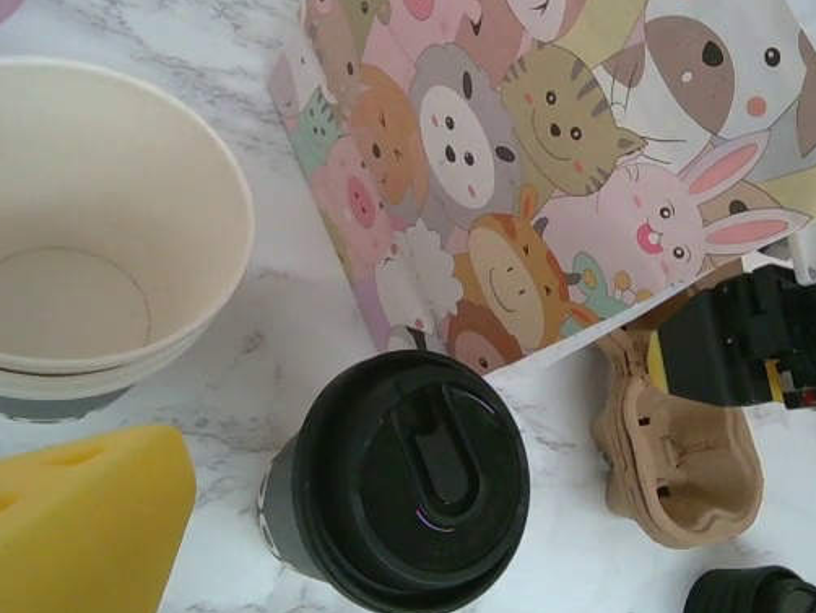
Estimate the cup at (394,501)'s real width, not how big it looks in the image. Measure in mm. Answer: Something like 83 mm.
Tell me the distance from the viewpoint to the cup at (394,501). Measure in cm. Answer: Depth: 19.8 cm.
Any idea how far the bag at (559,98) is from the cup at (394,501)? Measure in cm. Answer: I'd say 14.0 cm.
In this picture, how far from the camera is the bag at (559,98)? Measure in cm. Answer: Looks like 21.1 cm.
